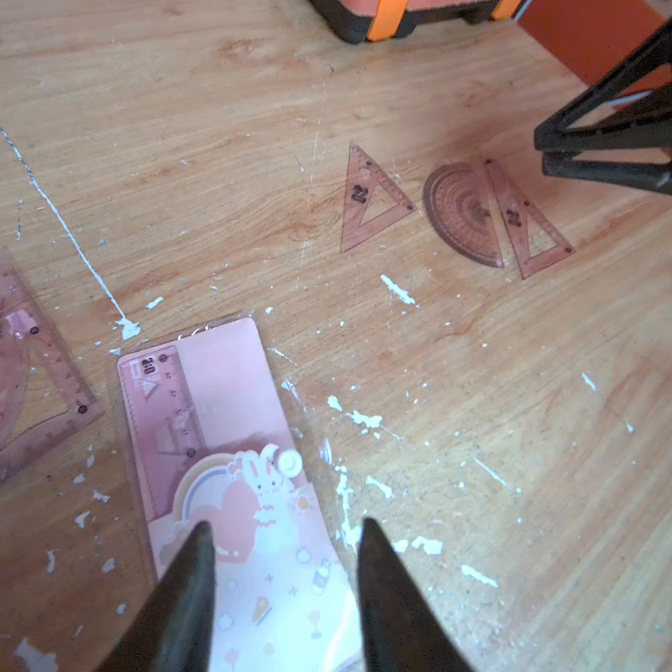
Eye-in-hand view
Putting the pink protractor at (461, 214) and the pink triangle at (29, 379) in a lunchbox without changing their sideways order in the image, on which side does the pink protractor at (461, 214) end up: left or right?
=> Right.
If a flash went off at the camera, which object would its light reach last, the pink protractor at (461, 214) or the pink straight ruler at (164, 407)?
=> The pink protractor.
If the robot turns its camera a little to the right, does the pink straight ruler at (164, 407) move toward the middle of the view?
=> No.
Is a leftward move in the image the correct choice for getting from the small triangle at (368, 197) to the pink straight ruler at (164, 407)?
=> Yes.
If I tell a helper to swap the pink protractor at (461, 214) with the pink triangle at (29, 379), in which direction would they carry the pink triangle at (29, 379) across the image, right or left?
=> Right.
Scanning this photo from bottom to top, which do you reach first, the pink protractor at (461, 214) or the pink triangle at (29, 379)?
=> The pink triangle.
